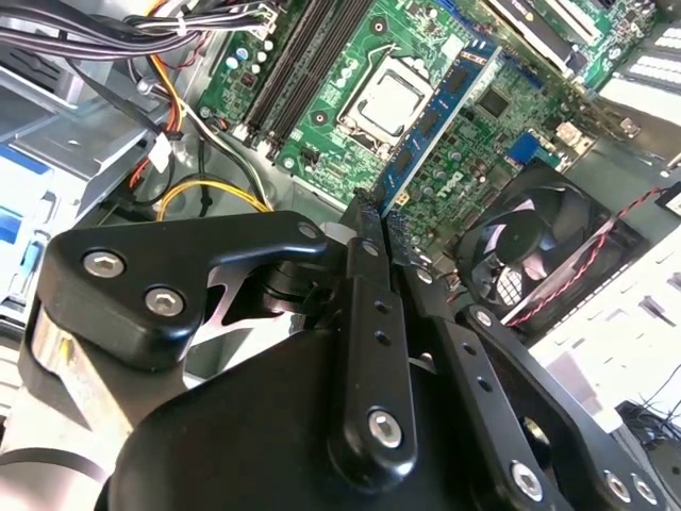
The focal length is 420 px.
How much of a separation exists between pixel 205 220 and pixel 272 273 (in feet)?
0.070

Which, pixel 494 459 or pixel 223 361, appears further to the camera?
pixel 223 361

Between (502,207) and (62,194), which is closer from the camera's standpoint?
(62,194)

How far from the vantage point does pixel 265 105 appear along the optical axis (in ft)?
1.007

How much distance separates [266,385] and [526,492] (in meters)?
0.042

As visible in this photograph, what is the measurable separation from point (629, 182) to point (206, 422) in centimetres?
28.3

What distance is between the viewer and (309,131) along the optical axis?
1.065 feet

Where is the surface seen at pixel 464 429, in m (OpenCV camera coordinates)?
(0.022, 0.030, 0.072)

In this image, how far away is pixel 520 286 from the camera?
255 mm

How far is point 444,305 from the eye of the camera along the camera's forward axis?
0.358ft

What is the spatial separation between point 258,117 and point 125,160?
0.099 meters

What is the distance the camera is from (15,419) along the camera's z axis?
16.57 inches

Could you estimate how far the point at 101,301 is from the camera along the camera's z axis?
0.067m

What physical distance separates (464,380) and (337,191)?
0.284 meters

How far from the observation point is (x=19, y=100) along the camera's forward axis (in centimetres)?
20.4

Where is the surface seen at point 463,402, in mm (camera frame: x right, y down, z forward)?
(22, 27, 75)

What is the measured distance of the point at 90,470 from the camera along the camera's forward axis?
1.308 ft

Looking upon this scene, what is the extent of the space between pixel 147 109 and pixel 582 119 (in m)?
0.313

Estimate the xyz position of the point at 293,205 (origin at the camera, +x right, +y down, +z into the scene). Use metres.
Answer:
(-0.038, -0.040, 0.356)

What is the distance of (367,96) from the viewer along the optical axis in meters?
0.309

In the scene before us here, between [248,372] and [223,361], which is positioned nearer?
[248,372]

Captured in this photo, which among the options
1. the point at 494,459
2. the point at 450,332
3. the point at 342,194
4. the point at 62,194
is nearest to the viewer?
the point at 494,459

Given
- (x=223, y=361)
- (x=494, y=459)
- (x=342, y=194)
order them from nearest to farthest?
(x=494, y=459) → (x=223, y=361) → (x=342, y=194)
